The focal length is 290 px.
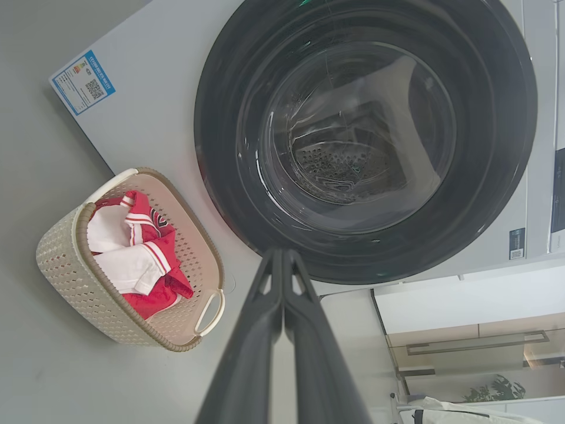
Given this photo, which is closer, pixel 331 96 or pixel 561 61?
pixel 561 61

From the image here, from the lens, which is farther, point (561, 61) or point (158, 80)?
point (158, 80)

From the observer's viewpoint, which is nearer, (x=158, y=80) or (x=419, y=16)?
(x=419, y=16)

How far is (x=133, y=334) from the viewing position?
365mm

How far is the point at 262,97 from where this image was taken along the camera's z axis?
0.352m

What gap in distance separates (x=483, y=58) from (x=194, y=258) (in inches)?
17.47

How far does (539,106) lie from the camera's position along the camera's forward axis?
0.278 metres

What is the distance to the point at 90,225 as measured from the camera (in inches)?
14.88

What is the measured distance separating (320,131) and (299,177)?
0.245 feet

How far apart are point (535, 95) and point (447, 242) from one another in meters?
0.185

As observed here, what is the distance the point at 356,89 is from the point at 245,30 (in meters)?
0.140

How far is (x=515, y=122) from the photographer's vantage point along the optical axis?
0.284 m

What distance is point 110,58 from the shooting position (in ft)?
1.199

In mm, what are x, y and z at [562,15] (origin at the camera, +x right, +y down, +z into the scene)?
(236, -165, 227)

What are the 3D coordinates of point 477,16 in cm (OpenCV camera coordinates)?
(17.2, -17.3, 24.5)

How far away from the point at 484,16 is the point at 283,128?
0.234 metres

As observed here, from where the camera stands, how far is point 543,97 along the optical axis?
0.891 ft

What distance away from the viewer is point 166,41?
0.333 meters

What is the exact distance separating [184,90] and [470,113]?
337 millimetres

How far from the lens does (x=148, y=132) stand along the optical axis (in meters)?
0.413

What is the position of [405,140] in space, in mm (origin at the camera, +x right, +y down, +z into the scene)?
(150, -87, 352)
